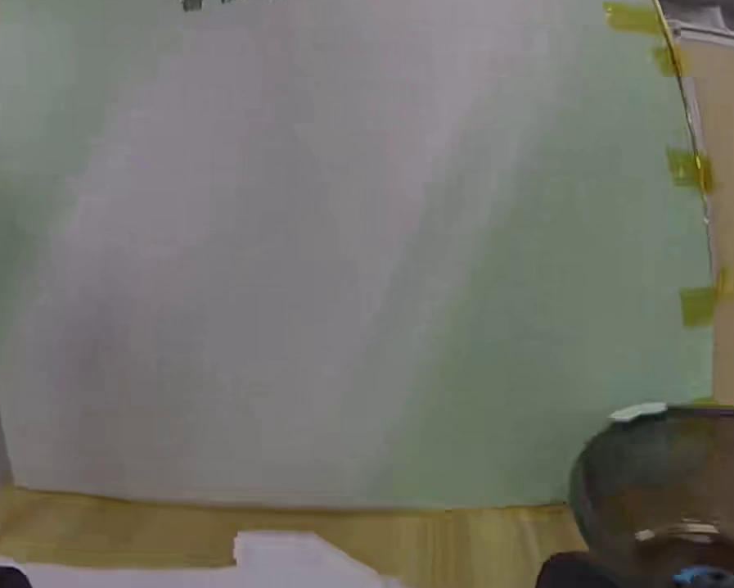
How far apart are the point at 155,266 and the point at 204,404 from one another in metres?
0.203

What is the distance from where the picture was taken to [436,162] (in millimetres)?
573

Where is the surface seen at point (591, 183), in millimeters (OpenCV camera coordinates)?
(295, -147, 562)

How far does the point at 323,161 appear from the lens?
0.582 meters

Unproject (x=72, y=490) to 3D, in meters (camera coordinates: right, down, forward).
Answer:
(-0.479, 0.322, 0.613)

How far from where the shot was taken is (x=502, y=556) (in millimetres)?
484

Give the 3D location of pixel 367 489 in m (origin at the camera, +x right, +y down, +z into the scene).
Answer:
(0.006, 0.260, 0.589)

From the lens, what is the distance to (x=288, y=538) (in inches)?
21.01

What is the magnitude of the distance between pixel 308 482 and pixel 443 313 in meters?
0.289

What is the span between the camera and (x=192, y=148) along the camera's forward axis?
1.937 feet

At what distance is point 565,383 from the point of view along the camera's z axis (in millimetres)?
569

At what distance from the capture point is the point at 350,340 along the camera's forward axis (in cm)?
58.3

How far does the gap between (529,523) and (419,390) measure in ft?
0.768

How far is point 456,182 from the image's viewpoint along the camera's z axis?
573 mm

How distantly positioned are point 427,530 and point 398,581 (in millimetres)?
102

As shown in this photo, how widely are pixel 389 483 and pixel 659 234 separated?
0.495 meters

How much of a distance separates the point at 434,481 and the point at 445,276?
26.8 cm

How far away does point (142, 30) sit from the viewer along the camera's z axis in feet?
1.948
